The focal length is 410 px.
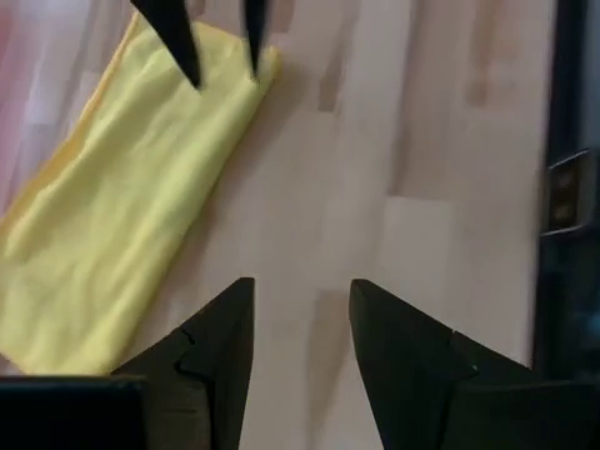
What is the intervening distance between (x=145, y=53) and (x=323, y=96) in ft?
0.497

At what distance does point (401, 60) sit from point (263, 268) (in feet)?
0.587

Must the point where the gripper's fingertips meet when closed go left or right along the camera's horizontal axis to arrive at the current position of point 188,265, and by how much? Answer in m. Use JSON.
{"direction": "left", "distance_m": 0.085}

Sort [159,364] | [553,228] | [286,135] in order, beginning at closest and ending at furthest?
[159,364], [553,228], [286,135]

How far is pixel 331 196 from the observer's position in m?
0.286

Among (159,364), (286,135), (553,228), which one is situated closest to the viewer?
(159,364)

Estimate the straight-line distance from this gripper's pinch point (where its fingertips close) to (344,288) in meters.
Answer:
0.169

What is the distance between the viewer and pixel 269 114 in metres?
0.303

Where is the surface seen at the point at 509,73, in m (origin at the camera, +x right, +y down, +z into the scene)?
(0.142, -0.104, 0.284)

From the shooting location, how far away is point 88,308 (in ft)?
0.974

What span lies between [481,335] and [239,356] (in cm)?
22.6

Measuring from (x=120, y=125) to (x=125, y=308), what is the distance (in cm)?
14.3

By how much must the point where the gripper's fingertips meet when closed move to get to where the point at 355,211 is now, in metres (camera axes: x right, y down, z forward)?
(0.035, -0.029, 0.173)

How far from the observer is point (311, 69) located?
0.997 ft

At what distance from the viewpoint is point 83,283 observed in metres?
0.301

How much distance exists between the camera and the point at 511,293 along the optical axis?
0.261 metres

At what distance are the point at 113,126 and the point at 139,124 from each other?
2.1 cm

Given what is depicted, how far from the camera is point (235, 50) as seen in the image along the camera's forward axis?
1.014 feet

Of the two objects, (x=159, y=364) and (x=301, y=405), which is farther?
(x=301, y=405)

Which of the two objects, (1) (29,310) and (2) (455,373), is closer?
(2) (455,373)

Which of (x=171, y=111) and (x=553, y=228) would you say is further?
(x=171, y=111)

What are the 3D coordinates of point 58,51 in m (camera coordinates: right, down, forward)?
(-0.211, -0.151, 0.337)

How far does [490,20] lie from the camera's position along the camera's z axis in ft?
0.958

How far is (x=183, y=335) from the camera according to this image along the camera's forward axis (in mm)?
70

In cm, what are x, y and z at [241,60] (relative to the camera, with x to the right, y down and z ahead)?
(-4.5, -12.6, 30.7)

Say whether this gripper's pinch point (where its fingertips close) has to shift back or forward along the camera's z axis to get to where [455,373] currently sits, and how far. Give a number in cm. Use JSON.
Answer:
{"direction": "back", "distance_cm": 4.8}

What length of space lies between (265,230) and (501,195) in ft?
0.521
